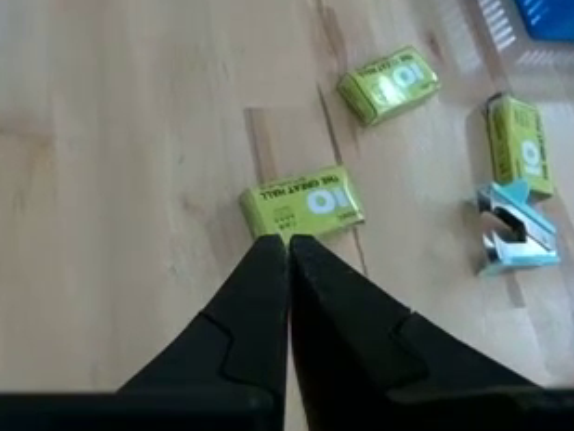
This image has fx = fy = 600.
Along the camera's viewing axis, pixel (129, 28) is 27.8 cm out.
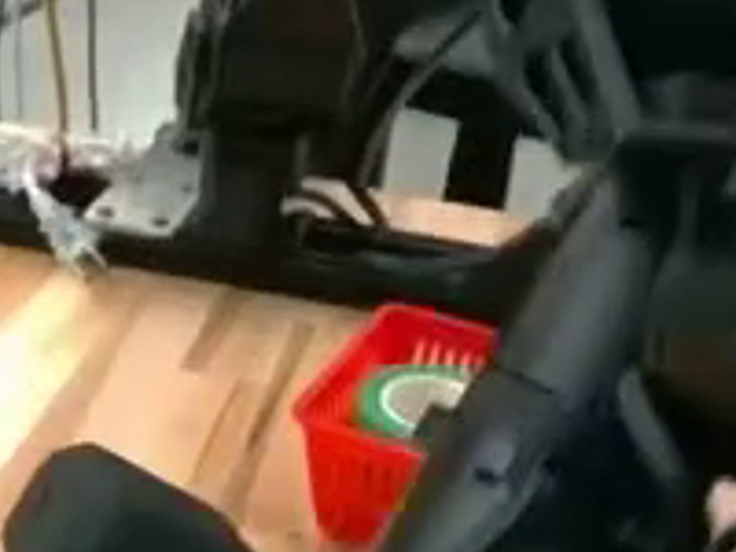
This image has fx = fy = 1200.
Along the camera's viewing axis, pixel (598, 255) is 23.8 cm out.
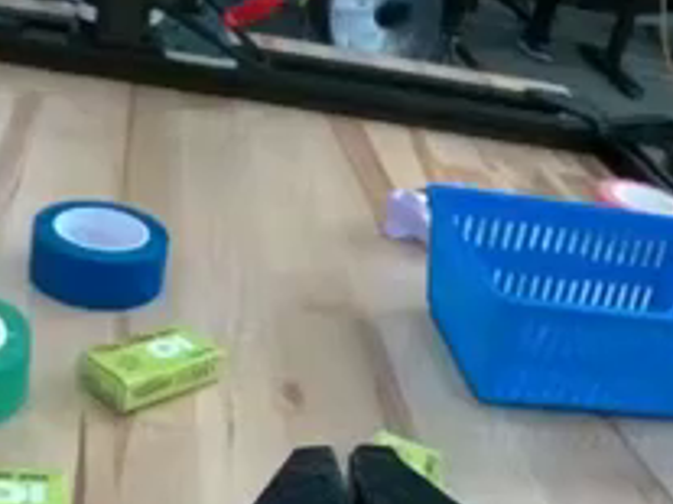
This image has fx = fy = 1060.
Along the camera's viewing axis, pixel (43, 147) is 59.6 cm out.
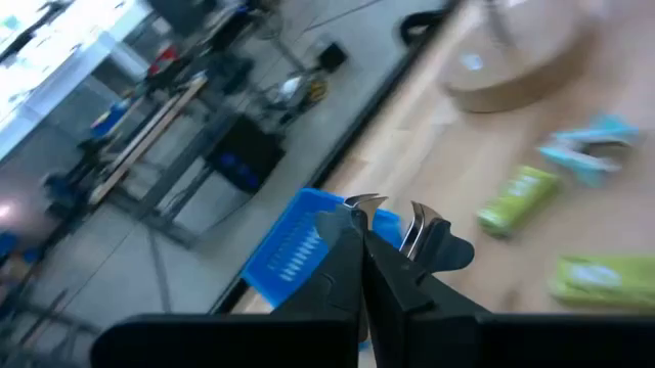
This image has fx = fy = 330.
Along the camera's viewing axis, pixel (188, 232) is 281.6 cm out.
